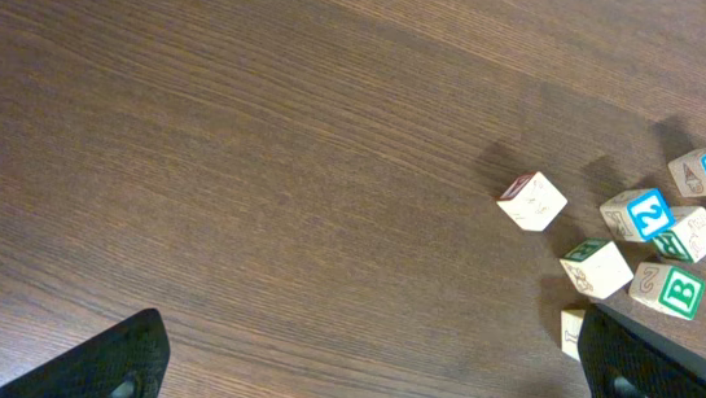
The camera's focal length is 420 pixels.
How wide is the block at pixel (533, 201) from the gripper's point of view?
Approx. 3.7 cm.
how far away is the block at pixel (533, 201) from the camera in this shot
Approx. 29.3 cm.
